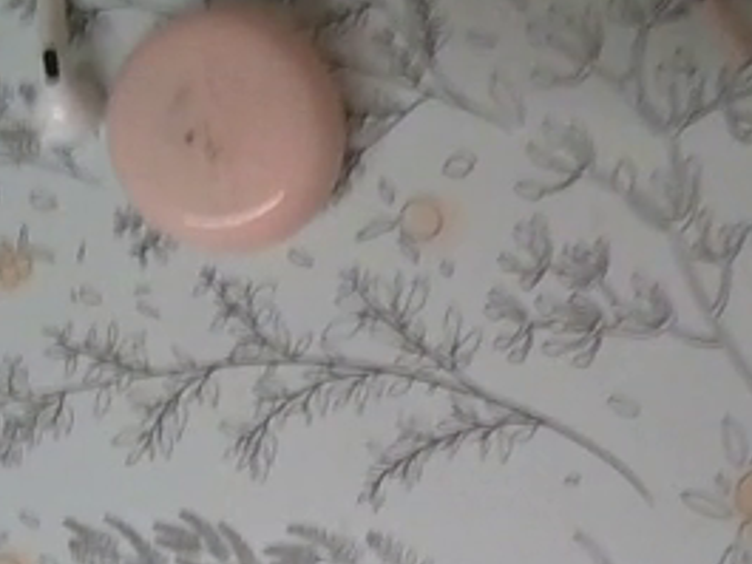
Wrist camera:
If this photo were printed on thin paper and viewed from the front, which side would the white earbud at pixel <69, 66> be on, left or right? Left.
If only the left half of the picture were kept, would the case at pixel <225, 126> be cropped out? No.
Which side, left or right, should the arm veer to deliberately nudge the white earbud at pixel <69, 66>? Left.
